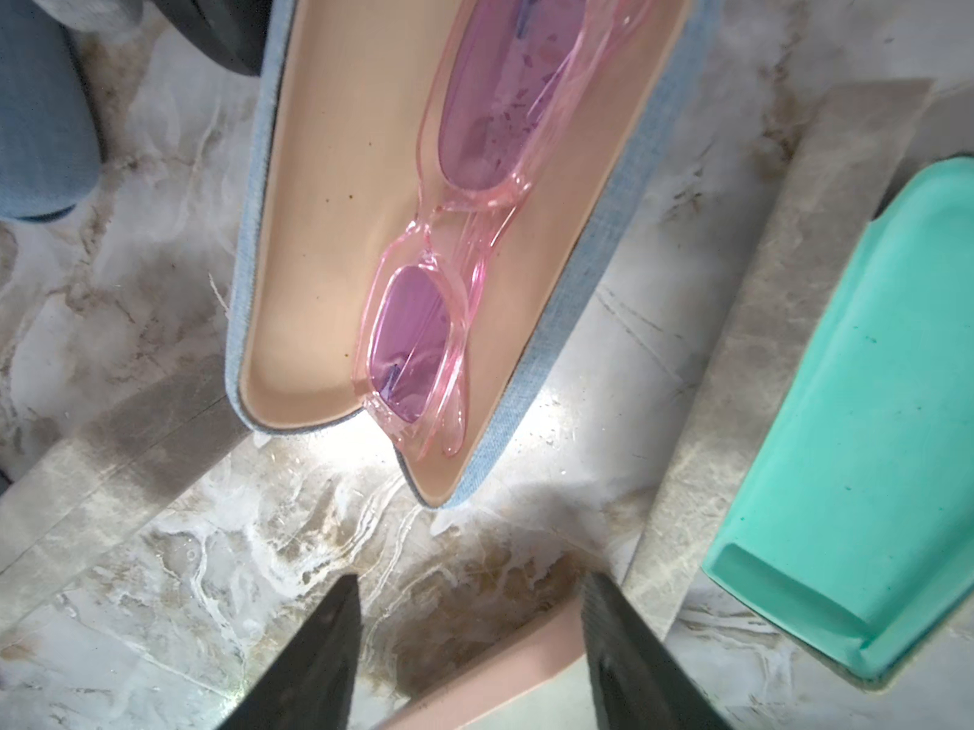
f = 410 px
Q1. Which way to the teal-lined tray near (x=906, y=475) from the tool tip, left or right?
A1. right

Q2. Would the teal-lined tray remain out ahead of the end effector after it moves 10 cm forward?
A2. no

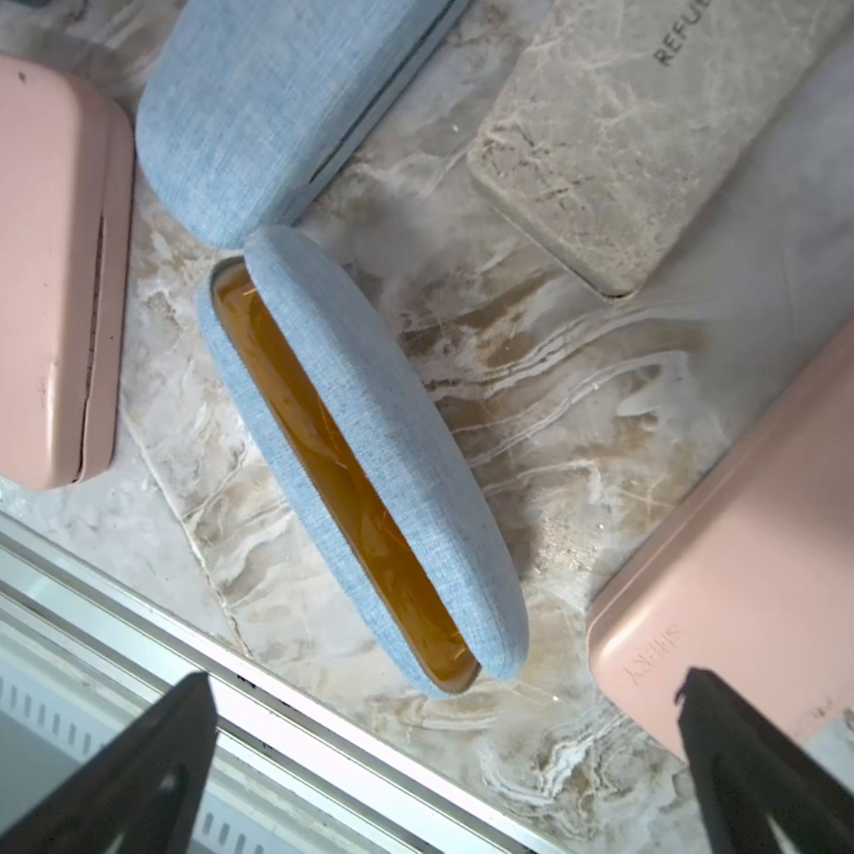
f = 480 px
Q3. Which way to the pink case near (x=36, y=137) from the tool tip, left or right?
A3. left

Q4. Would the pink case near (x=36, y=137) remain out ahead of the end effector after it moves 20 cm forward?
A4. no

